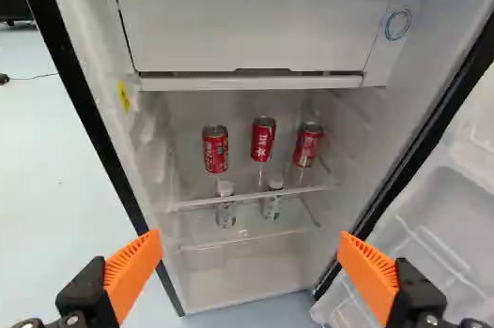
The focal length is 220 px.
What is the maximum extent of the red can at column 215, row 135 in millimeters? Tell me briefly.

Roughly 111 mm.

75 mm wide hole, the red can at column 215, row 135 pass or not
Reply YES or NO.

YES.

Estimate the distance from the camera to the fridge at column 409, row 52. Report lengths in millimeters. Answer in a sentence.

The depth is 327 mm.

